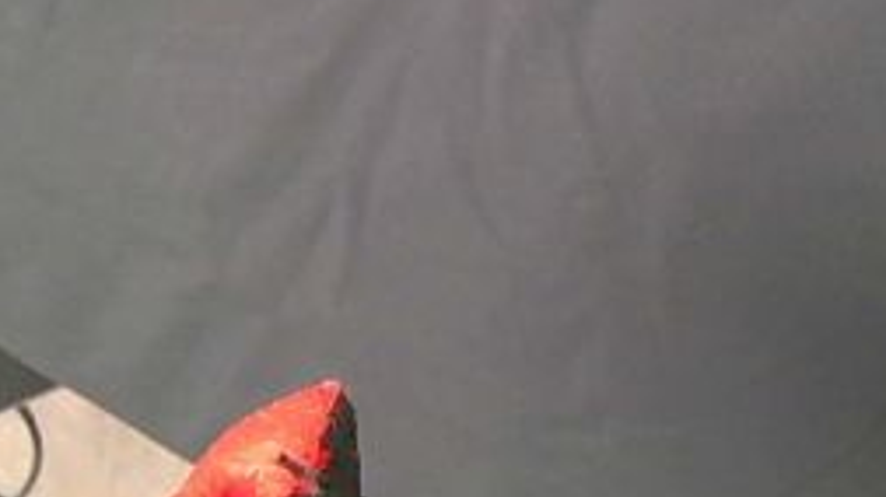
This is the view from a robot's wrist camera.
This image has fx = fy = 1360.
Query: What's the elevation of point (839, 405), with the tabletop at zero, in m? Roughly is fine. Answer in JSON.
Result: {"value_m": 0.00}
